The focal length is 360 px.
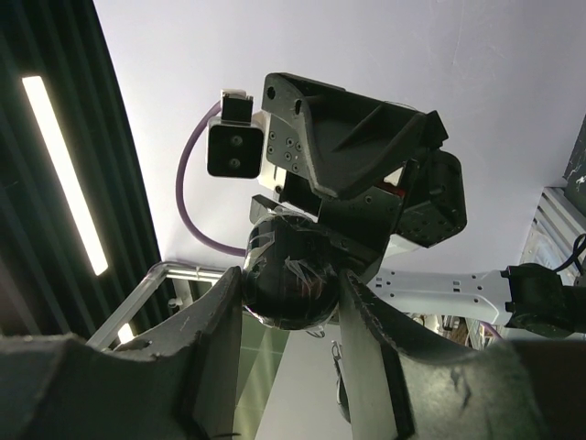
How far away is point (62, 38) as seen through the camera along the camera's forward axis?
2021mm

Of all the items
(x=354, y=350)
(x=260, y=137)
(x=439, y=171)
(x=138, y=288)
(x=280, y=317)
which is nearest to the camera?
(x=354, y=350)

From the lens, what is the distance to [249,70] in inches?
28.36

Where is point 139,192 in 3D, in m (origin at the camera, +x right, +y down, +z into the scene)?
(-1.127, -0.228, 2.564)

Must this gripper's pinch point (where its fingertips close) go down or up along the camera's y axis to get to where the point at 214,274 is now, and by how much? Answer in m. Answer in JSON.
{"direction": "down", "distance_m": 0.120}

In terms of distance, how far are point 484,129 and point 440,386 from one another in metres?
0.75

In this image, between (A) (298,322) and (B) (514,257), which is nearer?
(A) (298,322)

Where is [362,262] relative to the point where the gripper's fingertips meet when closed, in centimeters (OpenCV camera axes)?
(3.9, 0.3, 5.7)

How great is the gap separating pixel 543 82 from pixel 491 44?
114mm

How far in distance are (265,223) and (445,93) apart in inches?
24.77

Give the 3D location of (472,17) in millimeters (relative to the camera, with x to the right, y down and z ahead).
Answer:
(295, -346, 596)

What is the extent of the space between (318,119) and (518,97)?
0.61 metres

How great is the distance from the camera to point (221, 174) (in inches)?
10.84

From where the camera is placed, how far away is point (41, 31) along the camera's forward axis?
6.486ft

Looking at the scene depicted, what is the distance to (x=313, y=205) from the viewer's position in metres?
0.26

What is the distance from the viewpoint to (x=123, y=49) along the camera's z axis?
2.471ft

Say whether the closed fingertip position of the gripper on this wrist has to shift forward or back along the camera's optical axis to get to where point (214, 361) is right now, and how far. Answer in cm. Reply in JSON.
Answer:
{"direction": "back", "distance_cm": 7.2}

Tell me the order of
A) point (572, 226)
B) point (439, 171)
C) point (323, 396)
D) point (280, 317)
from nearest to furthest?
point (280, 317) → point (439, 171) → point (572, 226) → point (323, 396)

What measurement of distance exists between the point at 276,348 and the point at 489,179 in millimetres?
3091

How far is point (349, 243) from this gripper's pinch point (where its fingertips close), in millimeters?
79

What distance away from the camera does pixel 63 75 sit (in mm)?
2090

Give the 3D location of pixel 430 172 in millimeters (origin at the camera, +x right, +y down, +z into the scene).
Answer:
(117, -45, 313)

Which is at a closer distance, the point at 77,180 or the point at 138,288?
the point at 138,288

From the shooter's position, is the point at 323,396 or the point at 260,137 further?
the point at 323,396

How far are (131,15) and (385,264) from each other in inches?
30.76

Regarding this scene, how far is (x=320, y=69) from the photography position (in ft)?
2.27

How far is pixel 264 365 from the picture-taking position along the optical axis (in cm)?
338.0
